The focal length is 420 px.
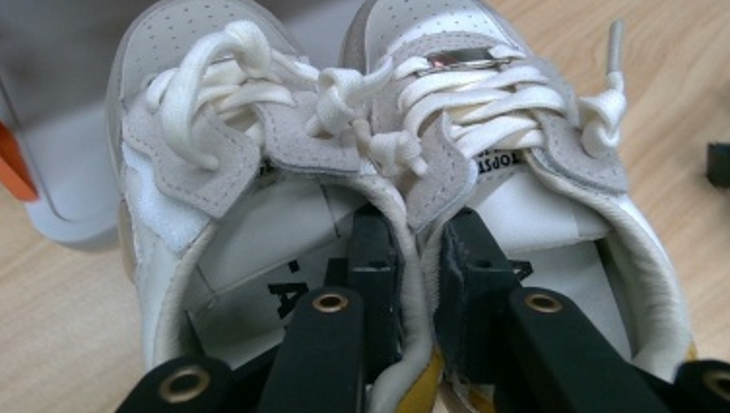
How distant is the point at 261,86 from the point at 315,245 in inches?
1.64

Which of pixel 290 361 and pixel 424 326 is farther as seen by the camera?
pixel 424 326

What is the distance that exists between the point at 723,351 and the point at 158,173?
0.801ft

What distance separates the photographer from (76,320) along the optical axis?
184 mm

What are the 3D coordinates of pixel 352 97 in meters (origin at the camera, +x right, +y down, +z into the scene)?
(-0.003, -0.025, 0.098)

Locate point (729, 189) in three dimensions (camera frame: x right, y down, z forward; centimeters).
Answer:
(19.7, -1.0, 22.4)

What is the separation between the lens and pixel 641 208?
0.217 meters

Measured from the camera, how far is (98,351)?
7.06 inches

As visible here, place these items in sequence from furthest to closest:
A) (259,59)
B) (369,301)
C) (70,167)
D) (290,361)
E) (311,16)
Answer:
(311,16) → (70,167) → (259,59) → (369,301) → (290,361)

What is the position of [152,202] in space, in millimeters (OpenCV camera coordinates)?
(-47, -1, 93)

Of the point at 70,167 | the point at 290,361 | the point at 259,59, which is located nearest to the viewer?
the point at 290,361

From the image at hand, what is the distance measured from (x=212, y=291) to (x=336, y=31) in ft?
0.611

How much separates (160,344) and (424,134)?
0.257ft

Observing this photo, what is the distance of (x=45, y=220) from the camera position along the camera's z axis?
190mm

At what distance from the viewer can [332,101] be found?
96 mm

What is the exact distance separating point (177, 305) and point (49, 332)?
0.136m

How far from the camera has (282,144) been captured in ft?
0.312

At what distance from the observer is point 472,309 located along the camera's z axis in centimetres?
7.8

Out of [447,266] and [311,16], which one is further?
[311,16]

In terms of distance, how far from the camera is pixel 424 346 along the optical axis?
86 mm

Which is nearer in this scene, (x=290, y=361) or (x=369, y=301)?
(x=290, y=361)

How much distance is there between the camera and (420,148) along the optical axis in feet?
0.336

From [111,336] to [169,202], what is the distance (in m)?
0.126
